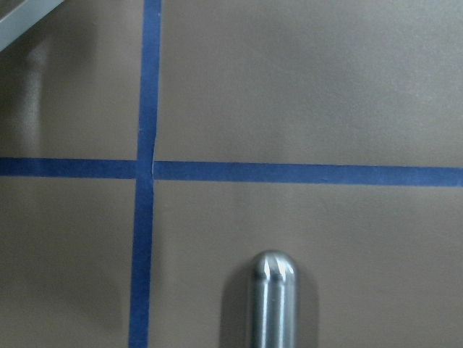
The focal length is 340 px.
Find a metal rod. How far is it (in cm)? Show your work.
Position in the image: (272, 309)
Endpoints: (249, 299), (297, 300)
Span in the image = sqrt((297 - 249)^2 + (300 - 299)^2) = 48 px
True span ≈ 2.2 cm
Distance = focal length * true span / span in the image = 340 * 2.2 / 48 = 15.6 cm
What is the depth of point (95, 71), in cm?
17.8
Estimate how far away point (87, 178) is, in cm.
17.4
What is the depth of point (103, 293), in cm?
16.9
